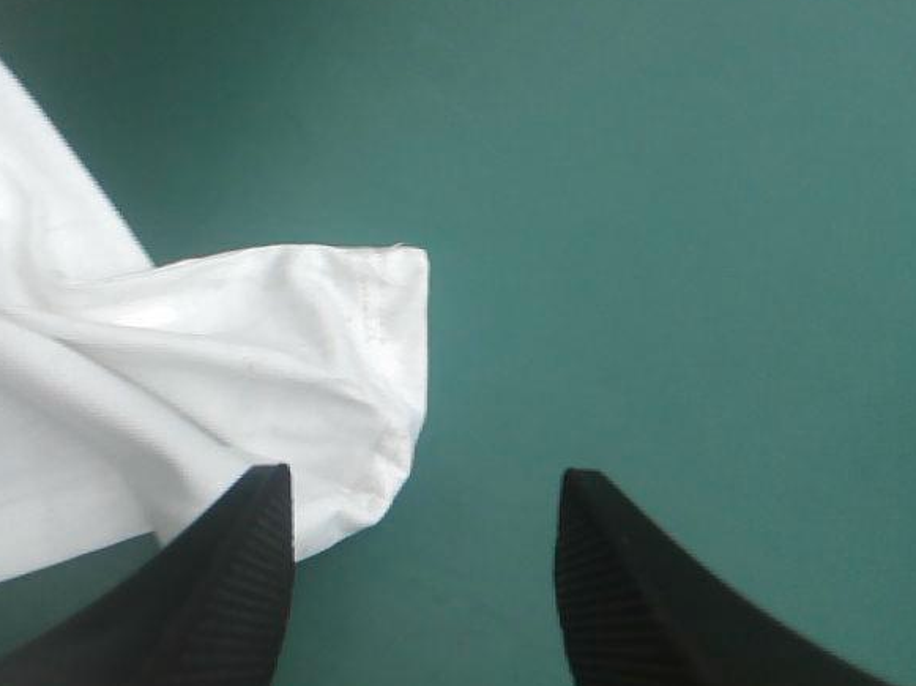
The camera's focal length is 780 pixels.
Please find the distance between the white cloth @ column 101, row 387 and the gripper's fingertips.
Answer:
13.4 cm
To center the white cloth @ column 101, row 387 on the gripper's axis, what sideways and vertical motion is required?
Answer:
left: 9.1 cm, down: 2.3 cm
